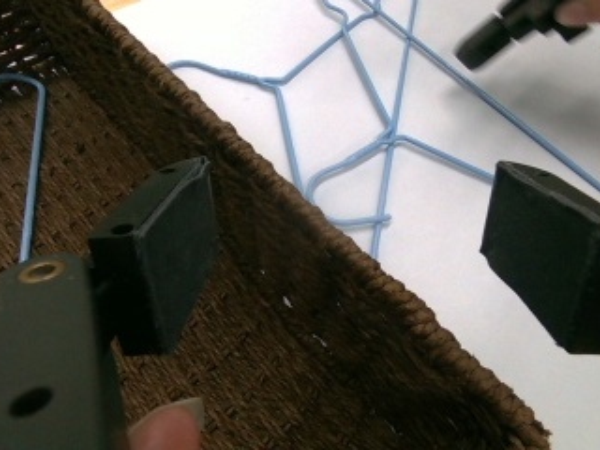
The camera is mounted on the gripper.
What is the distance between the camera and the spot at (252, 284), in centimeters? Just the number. 24.5
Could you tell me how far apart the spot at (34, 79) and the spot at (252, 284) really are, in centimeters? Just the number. 23.0
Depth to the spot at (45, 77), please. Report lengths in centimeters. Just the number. 31.7
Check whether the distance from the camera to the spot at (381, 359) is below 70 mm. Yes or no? No
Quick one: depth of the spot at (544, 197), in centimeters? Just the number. 8.5
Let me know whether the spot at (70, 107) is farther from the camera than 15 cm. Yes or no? Yes
